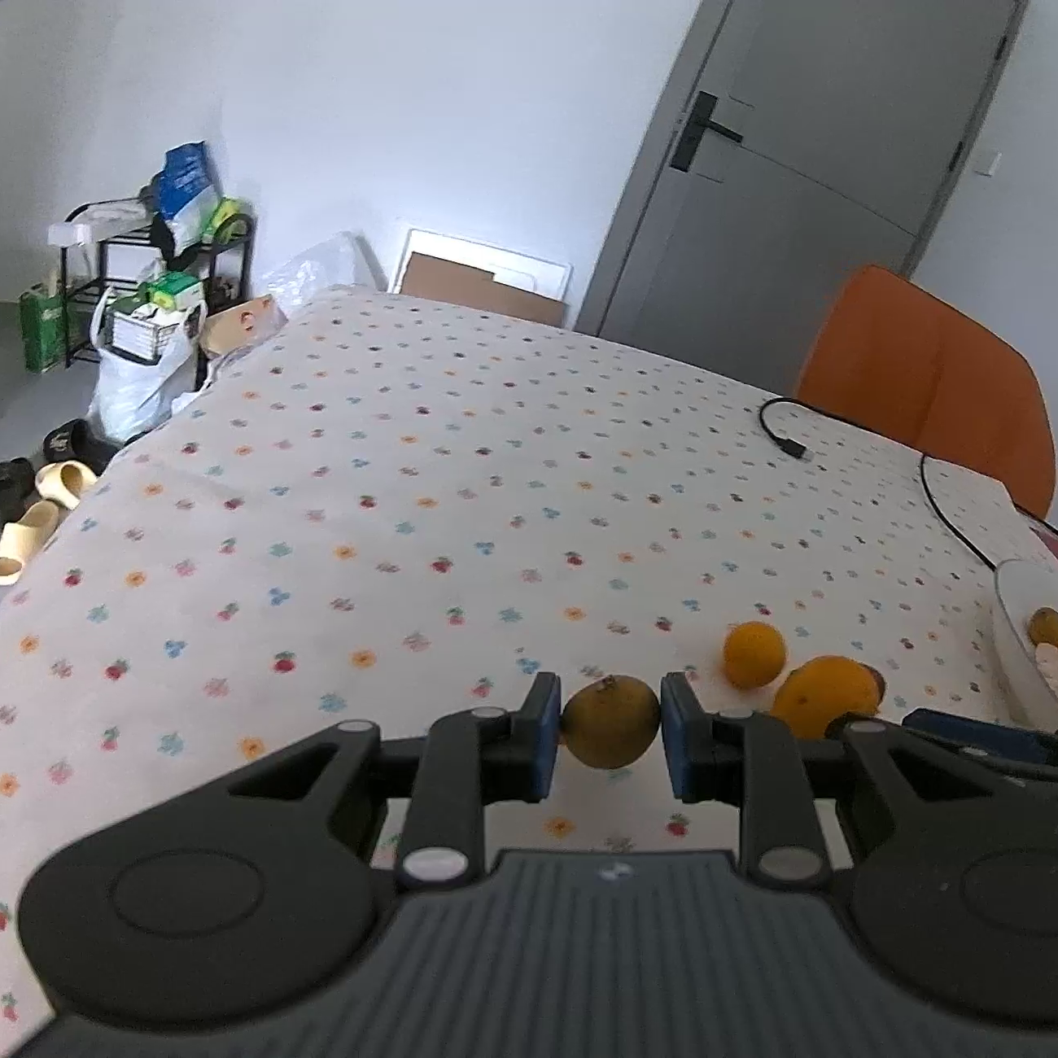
How wide should I open the fingers to get around the brownish-yellow round fruit @ (613, 718)? Tell me briefly. The brownish-yellow round fruit @ (613, 718) has a width of 0.9 inches.
Pick the nearer of the small orange fruit @ (830, 688) and the green-brown fruit @ (1047, 626). Use a full sentence. Of the small orange fruit @ (830, 688) and the green-brown fruit @ (1047, 626), nearest the camera position is the small orange fruit.
Now find how far the brownish-yellow round fruit @ (613, 718) is from the green-brown fruit @ (1047, 626). Use a full sentence. The distance from the green-brown fruit @ (1047, 626) to the brownish-yellow round fruit @ (613, 718) is 13.4 inches.
